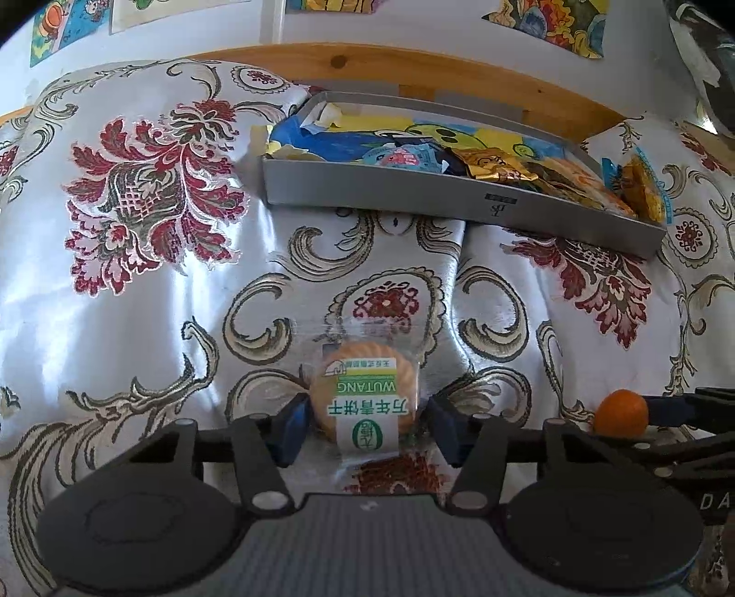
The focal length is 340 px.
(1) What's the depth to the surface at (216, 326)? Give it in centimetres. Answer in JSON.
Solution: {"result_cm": 18.3}
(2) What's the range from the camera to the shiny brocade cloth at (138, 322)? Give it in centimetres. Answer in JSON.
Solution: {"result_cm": 14.9}
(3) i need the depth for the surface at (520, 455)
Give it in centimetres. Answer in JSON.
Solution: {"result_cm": 9.0}
